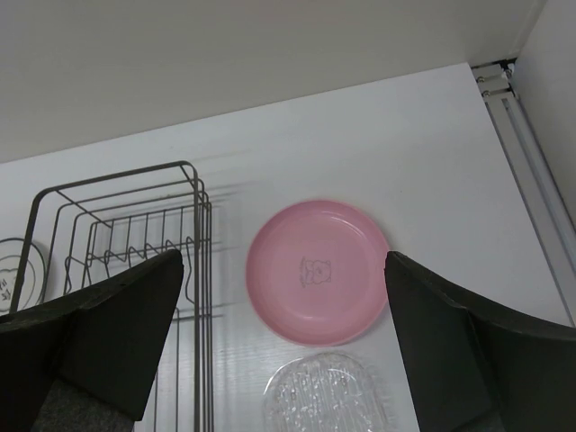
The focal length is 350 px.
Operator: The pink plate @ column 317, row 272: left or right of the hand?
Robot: That's right.
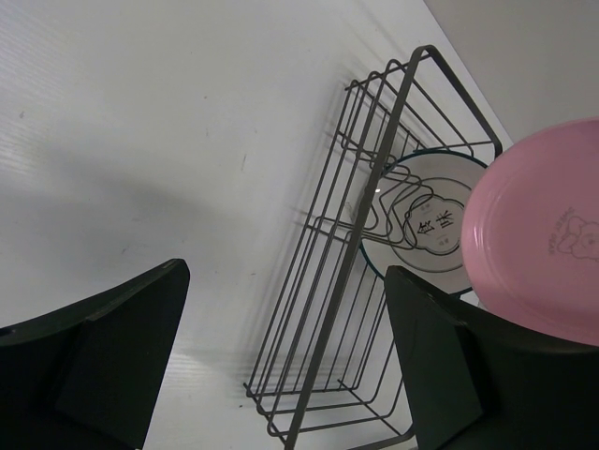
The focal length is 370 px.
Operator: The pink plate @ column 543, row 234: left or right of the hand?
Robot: That's right.
